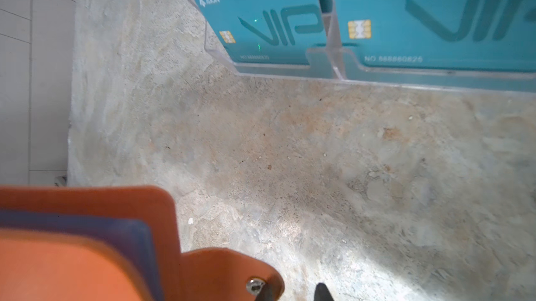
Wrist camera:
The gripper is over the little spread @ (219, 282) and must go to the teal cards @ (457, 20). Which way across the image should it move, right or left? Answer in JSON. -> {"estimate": "right"}
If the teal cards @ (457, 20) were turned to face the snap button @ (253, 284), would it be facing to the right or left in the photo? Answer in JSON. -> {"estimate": "left"}
